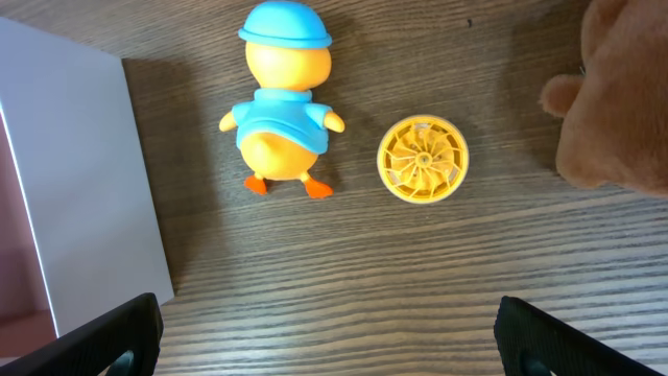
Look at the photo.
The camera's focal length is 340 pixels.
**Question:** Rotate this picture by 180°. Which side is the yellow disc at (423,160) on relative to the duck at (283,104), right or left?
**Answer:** Left.

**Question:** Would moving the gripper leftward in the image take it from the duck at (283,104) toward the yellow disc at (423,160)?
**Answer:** No.

